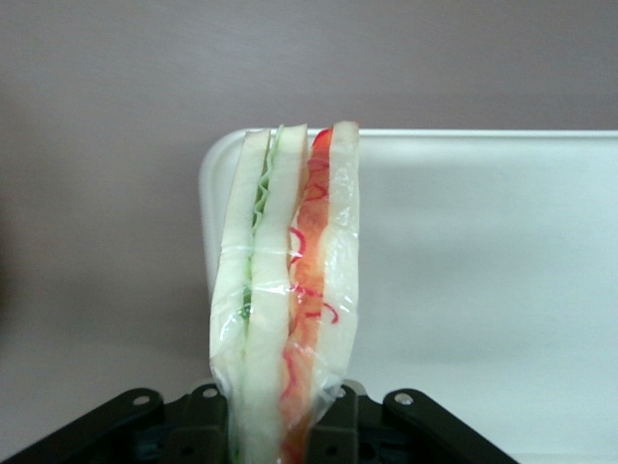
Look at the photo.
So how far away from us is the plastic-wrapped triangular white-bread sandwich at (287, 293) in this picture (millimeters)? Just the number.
129

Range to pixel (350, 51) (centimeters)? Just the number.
21.9

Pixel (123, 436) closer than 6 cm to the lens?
no

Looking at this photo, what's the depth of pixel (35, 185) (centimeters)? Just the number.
24.7

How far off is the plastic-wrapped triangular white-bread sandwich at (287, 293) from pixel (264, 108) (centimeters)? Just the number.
13.8

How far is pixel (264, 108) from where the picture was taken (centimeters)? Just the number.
22.9

